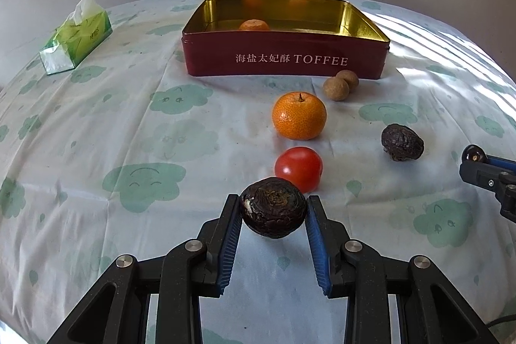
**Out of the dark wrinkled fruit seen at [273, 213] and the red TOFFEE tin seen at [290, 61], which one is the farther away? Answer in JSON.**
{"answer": "red TOFFEE tin"}

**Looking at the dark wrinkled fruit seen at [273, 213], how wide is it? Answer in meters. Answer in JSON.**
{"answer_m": 0.031}

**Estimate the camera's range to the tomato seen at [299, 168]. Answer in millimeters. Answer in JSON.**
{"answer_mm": 143}

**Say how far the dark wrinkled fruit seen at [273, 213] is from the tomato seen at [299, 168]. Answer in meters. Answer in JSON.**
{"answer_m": 0.046}

